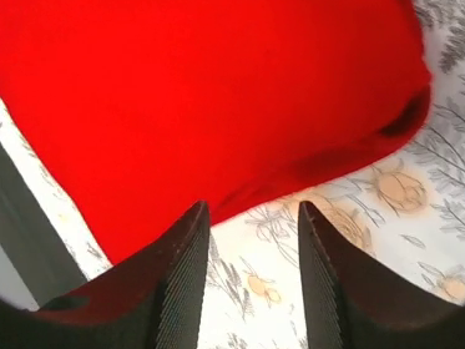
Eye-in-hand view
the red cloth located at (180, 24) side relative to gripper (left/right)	left
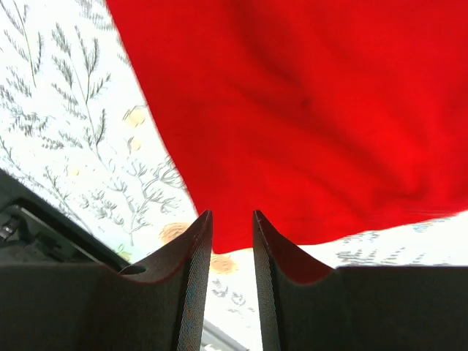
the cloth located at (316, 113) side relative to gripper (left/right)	right
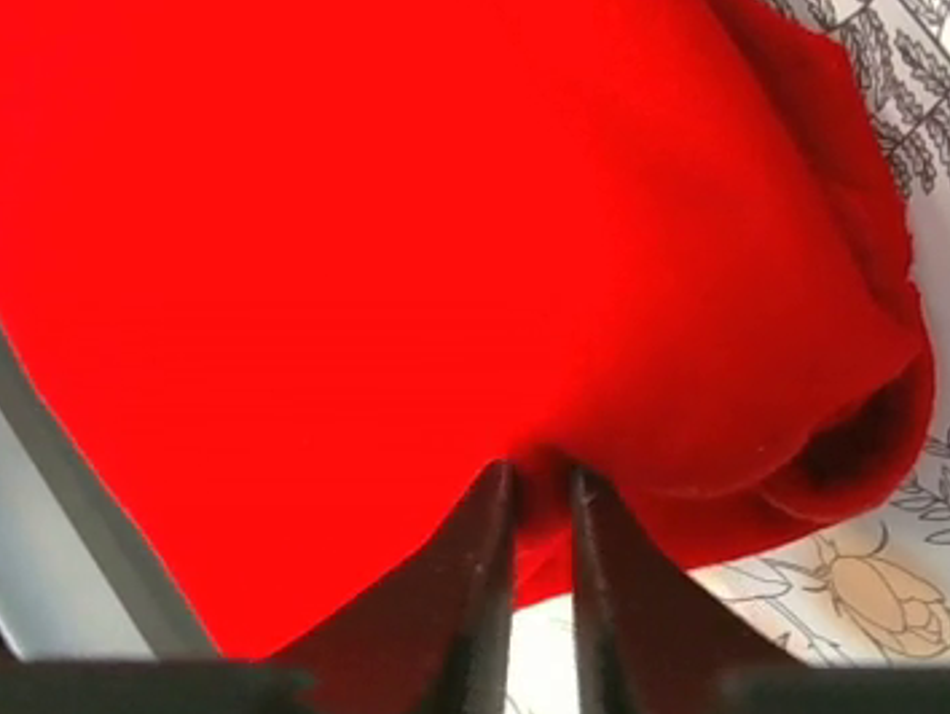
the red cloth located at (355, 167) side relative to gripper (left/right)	left
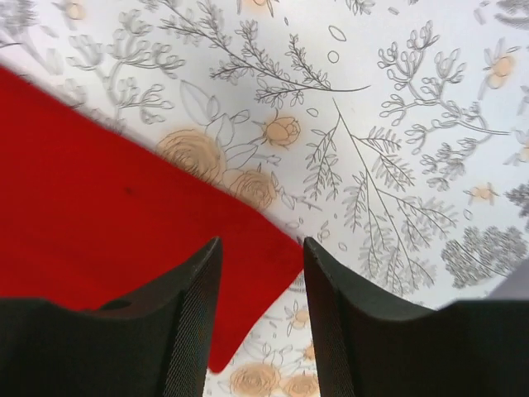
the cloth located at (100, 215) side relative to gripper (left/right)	left
